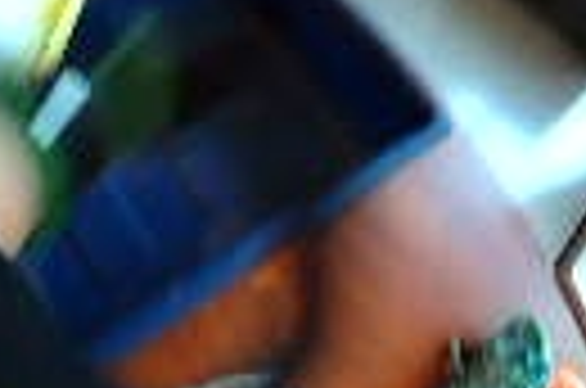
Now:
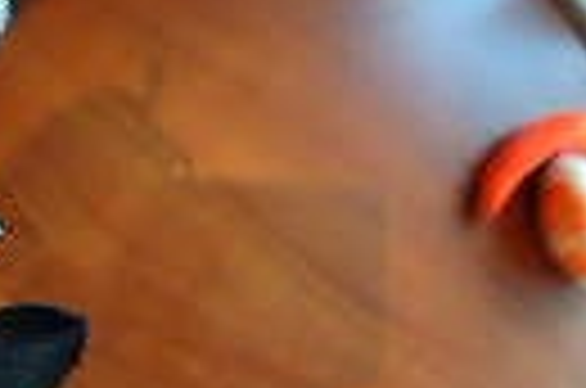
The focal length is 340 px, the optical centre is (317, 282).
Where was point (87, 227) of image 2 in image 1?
out of view
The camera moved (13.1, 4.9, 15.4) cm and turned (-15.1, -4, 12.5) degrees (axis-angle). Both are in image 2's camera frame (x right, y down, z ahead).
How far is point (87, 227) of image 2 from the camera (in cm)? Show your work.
In image 1: out of view, so can't triangulate
Estimated depth: about 12.9 cm
